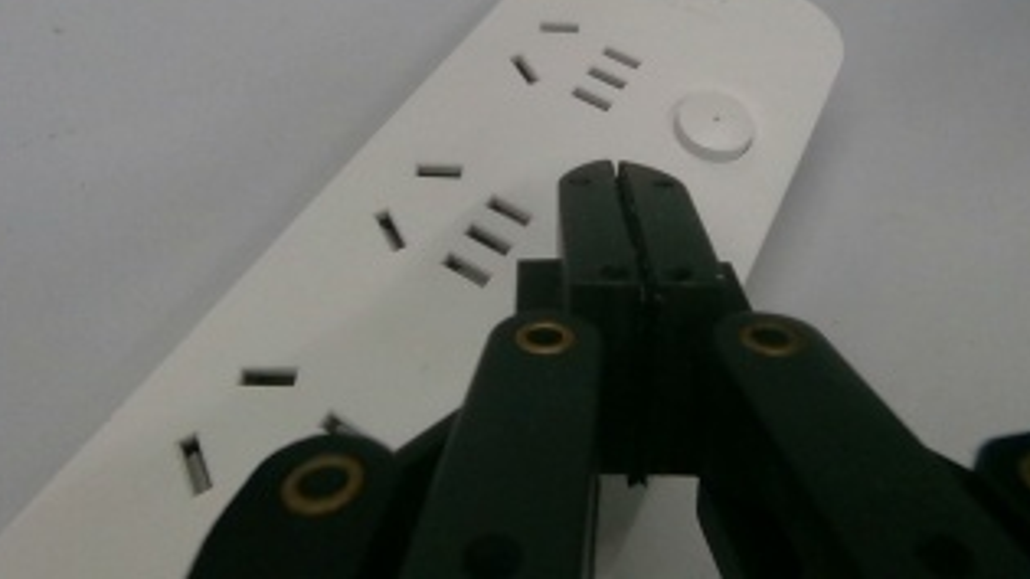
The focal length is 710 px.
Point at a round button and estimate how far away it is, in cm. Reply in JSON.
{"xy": [714, 122], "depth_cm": 12.7}
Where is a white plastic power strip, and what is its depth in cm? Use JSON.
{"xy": [645, 60], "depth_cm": 13.7}
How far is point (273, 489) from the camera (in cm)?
5.7
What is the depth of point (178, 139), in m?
0.16
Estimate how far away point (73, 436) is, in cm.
12.0
